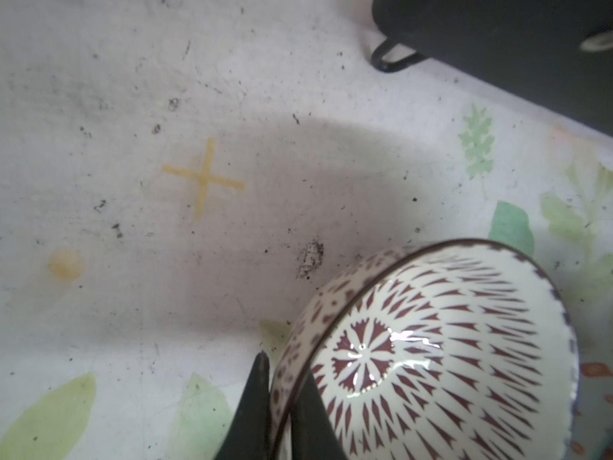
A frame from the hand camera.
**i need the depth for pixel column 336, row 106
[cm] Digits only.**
11.7

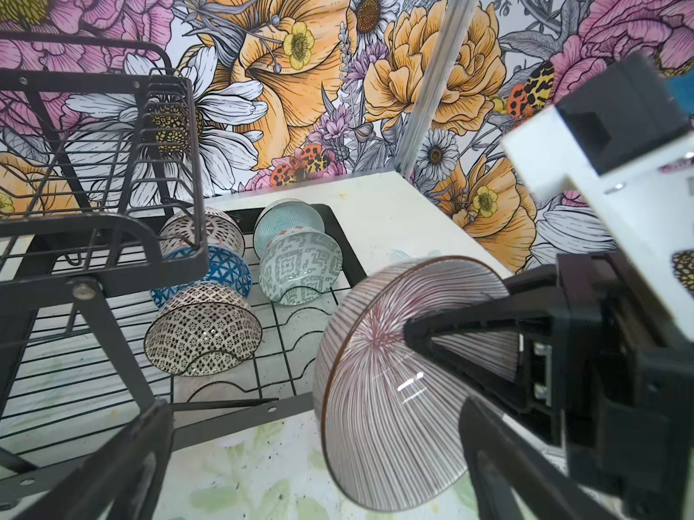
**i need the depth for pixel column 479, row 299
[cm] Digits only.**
17.2

